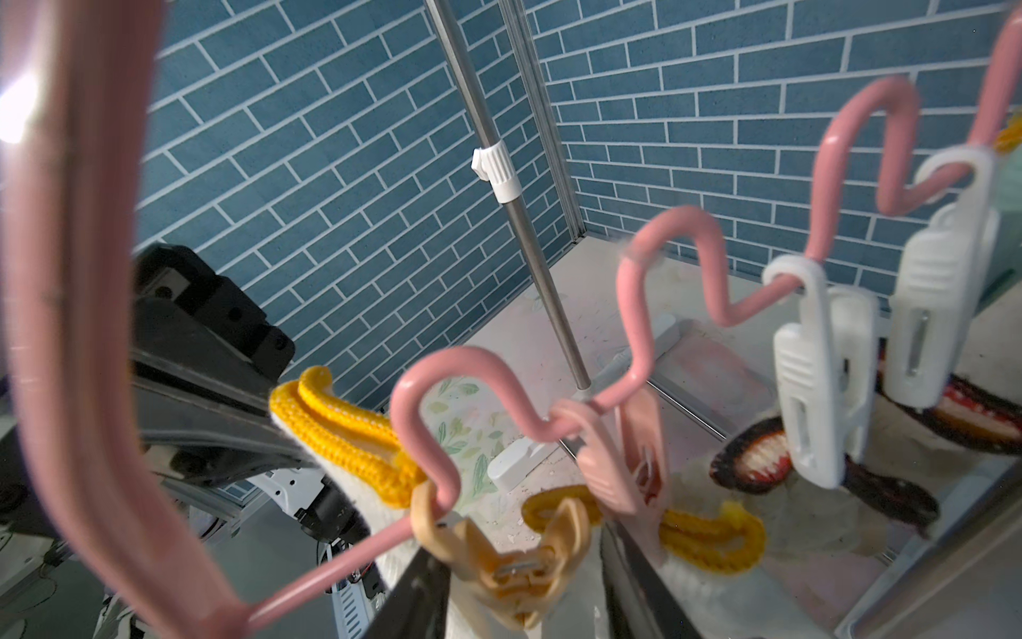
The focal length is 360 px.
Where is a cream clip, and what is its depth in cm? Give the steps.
Pixel: (497, 564)
Opposite edges: (423, 548), (576, 569)
Span in pixels = sqrt((576 - 423)^2 + (569 - 548)^2) = 154 px
True span ≈ 3.6 cm
Distance from the camera = focal length * true span / span in pixels = 360 * 3.6 / 154 = 8.4 cm
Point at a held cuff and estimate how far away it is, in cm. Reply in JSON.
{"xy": [343, 426], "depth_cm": 10.8}
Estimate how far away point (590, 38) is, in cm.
63.5
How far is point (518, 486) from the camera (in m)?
0.548
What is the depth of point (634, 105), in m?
0.651
